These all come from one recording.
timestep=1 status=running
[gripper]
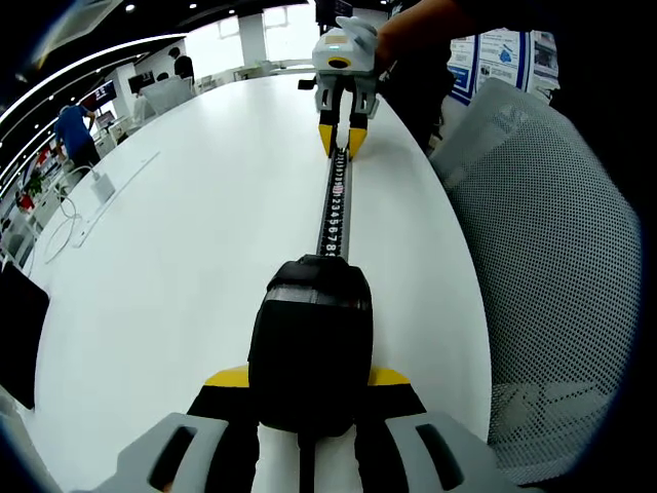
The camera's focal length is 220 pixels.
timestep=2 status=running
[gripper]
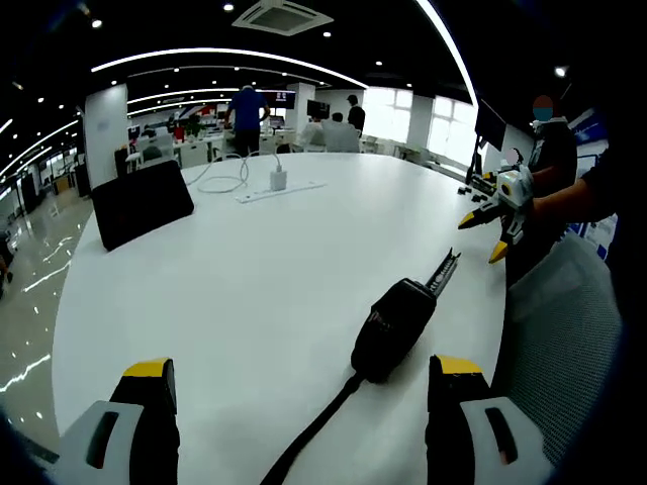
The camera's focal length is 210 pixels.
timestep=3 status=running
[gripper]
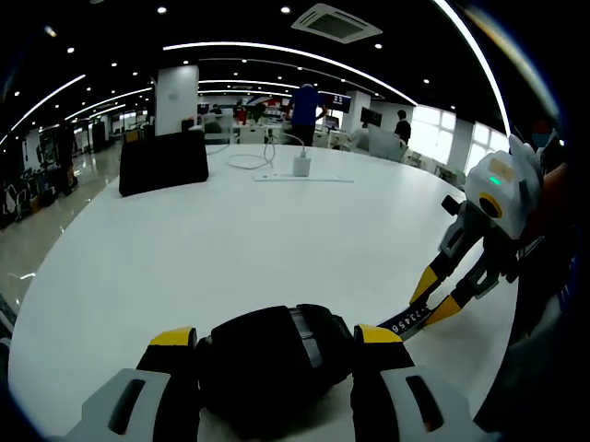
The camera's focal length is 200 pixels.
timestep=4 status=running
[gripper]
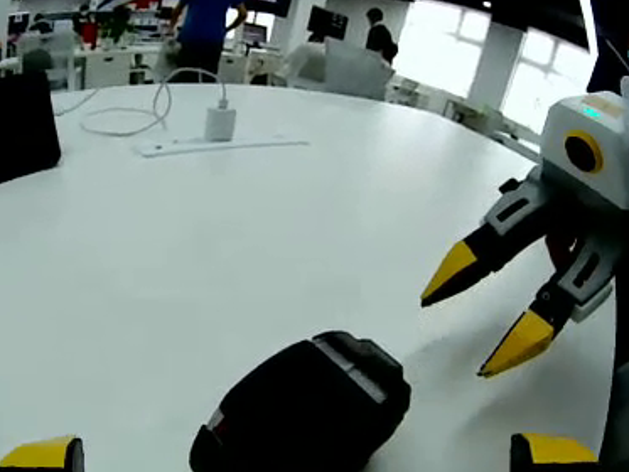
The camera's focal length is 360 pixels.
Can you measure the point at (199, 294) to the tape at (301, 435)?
166 millimetres
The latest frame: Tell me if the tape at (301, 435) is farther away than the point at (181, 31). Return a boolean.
False
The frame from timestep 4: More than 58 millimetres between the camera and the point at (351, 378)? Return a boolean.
True
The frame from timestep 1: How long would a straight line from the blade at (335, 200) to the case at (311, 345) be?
180 millimetres
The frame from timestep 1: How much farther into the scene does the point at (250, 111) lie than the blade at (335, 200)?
263 millimetres
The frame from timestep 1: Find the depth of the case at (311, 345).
69 millimetres
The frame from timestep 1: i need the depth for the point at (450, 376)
124 millimetres
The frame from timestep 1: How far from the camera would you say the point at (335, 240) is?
193 millimetres
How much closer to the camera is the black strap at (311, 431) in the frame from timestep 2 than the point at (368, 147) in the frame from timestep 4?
569 millimetres
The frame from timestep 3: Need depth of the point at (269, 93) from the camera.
5036 millimetres
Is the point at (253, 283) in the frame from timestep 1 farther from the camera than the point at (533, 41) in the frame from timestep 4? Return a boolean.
False
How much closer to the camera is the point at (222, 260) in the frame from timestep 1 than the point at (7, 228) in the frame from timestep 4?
54 millimetres
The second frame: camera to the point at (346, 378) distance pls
179 millimetres
